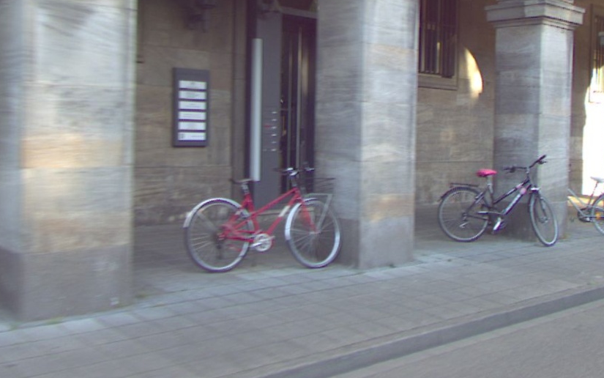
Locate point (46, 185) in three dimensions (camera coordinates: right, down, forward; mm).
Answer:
(-1885, -22, 5266)

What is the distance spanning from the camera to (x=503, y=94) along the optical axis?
1049cm

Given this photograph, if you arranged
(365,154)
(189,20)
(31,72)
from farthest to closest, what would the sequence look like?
(189,20) → (365,154) → (31,72)

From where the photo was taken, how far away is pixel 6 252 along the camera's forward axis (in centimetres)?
537

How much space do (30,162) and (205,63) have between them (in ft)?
17.7

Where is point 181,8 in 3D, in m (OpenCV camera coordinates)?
(-1.69, -2.43, 9.97)

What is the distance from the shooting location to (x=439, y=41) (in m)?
14.5

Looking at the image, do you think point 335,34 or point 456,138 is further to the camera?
point 456,138

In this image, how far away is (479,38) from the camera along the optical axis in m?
15.0

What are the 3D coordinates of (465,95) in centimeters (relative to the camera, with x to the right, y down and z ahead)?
(330, -183, 1483)

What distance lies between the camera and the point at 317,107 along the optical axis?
7925 millimetres

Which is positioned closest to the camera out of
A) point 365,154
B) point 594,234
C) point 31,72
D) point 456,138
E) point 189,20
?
point 31,72

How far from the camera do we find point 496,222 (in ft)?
32.4

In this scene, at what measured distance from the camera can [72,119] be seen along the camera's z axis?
5352mm

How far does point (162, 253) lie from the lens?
7.77 m

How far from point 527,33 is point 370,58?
141 inches

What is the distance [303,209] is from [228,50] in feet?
12.6

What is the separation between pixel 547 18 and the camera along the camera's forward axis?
10.0 metres

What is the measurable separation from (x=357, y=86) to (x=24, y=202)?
3763 millimetres

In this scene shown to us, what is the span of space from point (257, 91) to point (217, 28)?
1.09 meters

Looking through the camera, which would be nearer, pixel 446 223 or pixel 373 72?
pixel 373 72

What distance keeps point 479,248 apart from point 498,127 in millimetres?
2244

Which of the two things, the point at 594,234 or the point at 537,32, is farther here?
the point at 594,234
